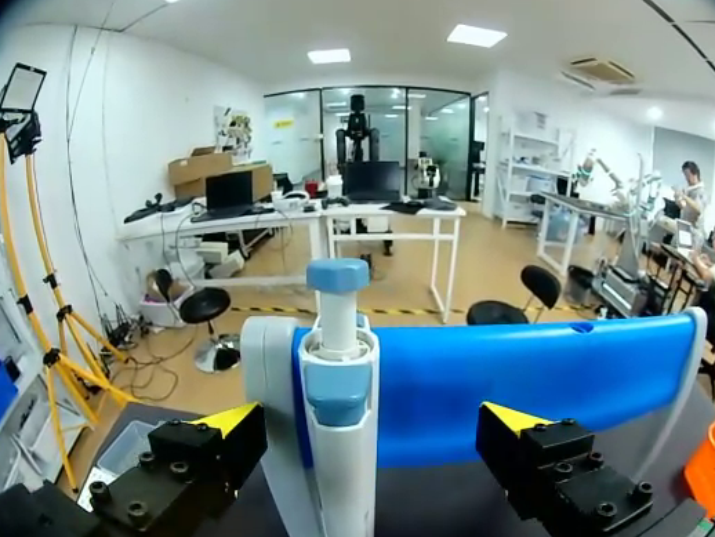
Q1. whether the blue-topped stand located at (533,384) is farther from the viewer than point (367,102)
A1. No.

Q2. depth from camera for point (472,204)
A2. Around 512.5 cm.

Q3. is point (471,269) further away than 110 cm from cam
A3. Yes.

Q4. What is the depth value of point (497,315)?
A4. 124.2 cm or so.

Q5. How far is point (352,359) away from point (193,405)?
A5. Close to 159.7 cm.

